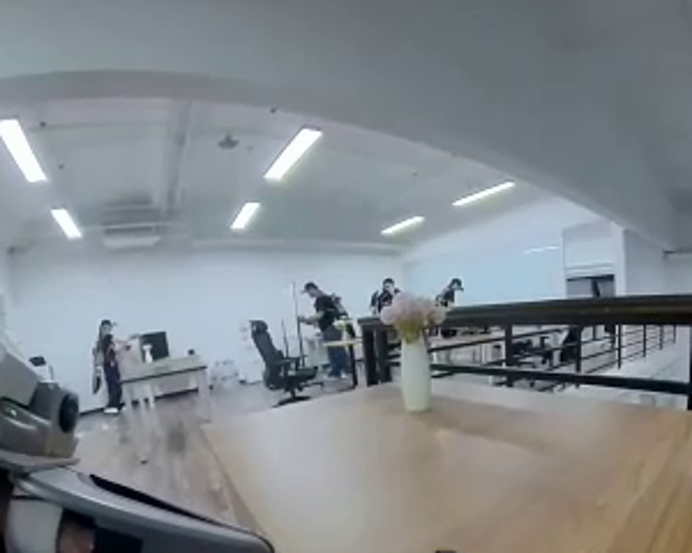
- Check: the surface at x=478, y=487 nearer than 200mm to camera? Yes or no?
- No.
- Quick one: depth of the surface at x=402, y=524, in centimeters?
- About 32.1cm.
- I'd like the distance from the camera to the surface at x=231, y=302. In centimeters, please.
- About 609.3cm.
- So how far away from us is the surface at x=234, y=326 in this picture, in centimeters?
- About 597.8cm.
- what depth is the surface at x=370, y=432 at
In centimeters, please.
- About 67.9cm.
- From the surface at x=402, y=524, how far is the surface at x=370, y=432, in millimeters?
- About 362mm.
